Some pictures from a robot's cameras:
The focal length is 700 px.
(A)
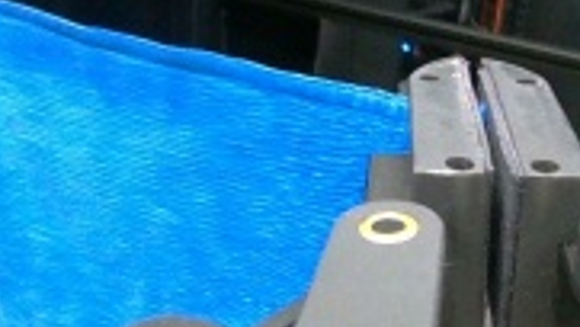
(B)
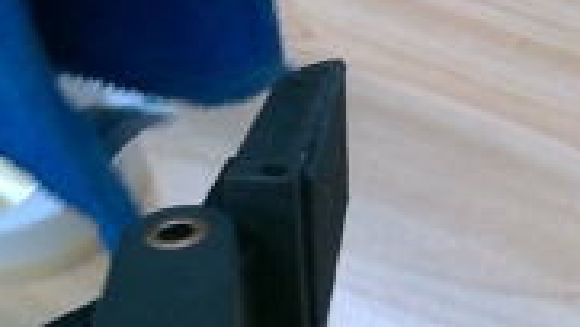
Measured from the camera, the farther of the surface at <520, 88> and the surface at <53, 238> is the surface at <520, 88>.
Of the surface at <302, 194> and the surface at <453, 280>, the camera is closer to the surface at <302, 194>.
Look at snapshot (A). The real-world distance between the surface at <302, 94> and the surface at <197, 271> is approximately 5.7 cm.
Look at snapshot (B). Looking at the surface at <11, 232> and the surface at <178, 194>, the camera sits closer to the surface at <11, 232>.
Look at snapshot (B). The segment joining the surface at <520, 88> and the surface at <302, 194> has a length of 19.9 cm.
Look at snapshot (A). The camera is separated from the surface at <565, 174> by 7.4 cm.
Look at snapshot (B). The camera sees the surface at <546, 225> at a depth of 21.6 cm.
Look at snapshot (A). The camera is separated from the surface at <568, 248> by 7.6 cm.
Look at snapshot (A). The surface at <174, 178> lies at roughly 19.2 cm from the camera.
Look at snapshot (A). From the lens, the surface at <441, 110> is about 9.4 cm away.
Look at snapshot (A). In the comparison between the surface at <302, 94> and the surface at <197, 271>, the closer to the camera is the surface at <302, 94>.
